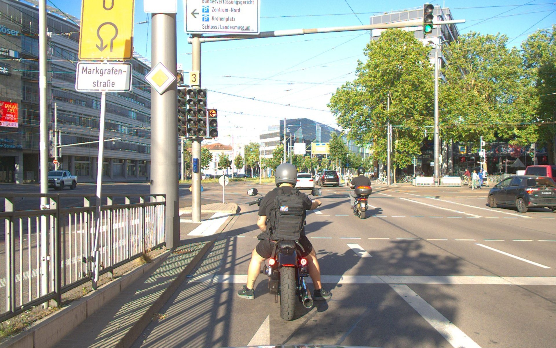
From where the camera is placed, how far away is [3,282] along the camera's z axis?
3253 mm

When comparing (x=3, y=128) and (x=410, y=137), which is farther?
(x=410, y=137)

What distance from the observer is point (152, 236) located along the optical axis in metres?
7.30

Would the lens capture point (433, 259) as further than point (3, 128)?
No

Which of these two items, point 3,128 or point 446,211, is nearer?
point 446,211

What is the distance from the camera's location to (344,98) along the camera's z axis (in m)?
64.4

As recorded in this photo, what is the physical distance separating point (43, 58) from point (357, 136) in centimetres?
6575

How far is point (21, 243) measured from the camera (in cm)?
344

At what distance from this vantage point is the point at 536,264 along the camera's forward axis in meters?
8.07

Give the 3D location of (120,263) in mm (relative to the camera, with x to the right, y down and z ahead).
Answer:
(-1940, 1043, 5577)

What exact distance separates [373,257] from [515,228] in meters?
6.93

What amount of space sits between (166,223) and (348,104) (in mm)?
59750

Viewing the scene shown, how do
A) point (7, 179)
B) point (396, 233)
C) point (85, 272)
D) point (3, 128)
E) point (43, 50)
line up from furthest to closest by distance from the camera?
point (7, 179), point (3, 128), point (396, 233), point (85, 272), point (43, 50)

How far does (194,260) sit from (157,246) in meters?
0.69

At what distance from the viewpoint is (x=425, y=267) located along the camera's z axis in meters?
7.75

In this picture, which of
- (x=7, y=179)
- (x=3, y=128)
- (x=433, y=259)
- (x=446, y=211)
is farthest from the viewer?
(x=7, y=179)

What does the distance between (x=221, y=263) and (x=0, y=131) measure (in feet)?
227

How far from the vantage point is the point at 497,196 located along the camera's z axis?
2173 cm

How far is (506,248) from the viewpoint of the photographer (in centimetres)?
985

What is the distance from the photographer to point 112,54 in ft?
17.0

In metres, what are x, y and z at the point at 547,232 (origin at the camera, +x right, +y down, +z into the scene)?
(7.23, 1.59, 12.78)

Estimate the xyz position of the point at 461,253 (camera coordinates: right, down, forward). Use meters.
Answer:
(3.48, 1.53, 9.10)

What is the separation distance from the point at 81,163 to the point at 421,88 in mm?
56302
